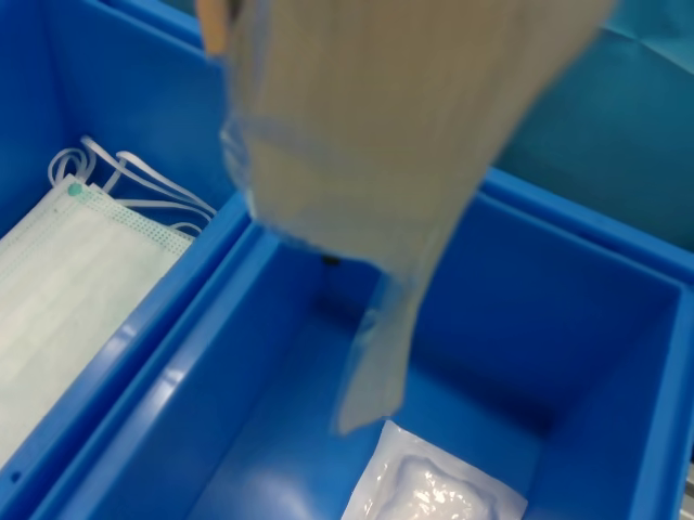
From the camera's point of view, which is nearer: the spot at pixel (x=252, y=365) or the spot at pixel (x=640, y=87)?
spot at pixel (x=252, y=365)
What depth would a depth sensor at the camera report for the point at (x=439, y=491)? (in centimeters) No need to be exact.
30
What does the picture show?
Blue plastic bins seen from above, one holding white face masks and another a shiny white packet, with a blurred tan and translucent shape in front.
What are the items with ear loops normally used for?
Covering the nose and mouth
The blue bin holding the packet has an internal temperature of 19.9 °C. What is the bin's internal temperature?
The bin's internal temperature is 19.9 °C.
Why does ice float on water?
Ice floats because it is less dense than liquid water.
